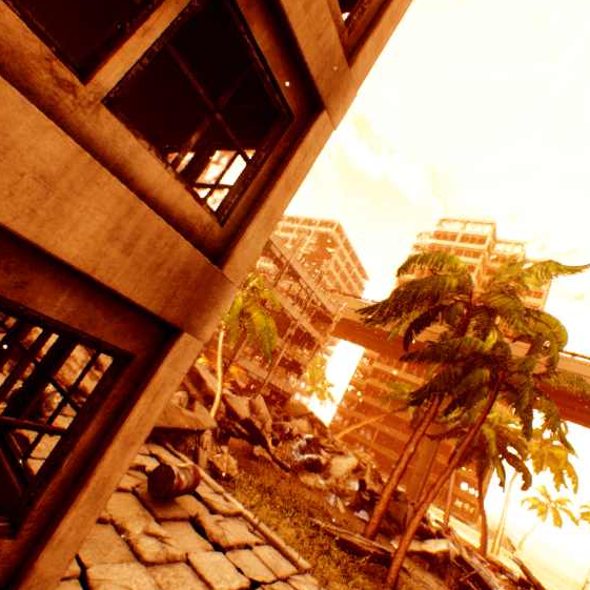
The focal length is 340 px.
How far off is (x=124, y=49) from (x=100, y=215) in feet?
3.86

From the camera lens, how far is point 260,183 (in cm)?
364

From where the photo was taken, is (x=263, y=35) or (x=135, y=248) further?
(x=263, y=35)

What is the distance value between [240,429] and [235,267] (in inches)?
571

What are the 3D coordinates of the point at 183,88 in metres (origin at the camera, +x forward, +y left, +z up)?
(5.32, 1.74, 3.22)

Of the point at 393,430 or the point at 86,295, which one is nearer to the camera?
the point at 86,295

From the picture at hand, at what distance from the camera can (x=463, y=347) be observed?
33.6ft

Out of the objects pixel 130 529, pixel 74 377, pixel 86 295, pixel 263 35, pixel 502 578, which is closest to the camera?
pixel 86 295

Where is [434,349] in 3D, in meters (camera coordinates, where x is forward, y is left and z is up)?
(10.35, -4.33, -1.70)

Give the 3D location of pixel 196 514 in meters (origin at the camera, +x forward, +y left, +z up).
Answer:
(6.18, 1.82, -4.06)

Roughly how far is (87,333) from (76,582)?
3.00 metres

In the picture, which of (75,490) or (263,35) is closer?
(75,490)

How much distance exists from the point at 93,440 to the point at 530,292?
77.3 m

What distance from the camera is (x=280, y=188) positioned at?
372cm

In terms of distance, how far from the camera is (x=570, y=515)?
49.4 meters

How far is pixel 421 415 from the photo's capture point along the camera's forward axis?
1251 inches

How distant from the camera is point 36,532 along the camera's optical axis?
2.67 meters

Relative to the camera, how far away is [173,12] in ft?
8.51

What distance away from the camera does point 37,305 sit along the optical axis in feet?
7.69

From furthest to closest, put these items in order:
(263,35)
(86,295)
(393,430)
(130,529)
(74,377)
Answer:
(393,430)
(74,377)
(130,529)
(263,35)
(86,295)

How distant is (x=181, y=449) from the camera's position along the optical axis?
10.3m

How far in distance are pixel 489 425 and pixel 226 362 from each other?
21.9 metres

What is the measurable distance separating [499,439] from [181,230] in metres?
32.7
